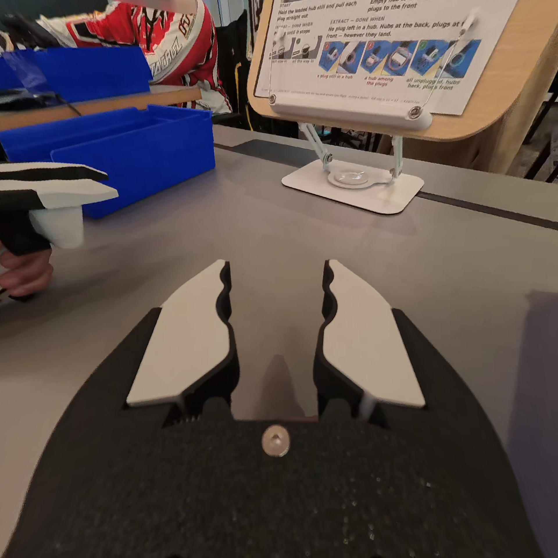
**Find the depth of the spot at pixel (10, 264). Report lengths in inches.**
8.3 inches.

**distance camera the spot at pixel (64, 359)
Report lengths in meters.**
0.201 meters.

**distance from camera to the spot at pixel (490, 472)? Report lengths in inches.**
1.9 inches.

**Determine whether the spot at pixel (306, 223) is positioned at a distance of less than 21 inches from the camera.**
Yes.

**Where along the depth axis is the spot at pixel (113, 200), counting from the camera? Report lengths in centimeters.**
37.7 centimeters.

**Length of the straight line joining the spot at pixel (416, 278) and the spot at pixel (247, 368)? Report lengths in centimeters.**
20.2 centimeters.

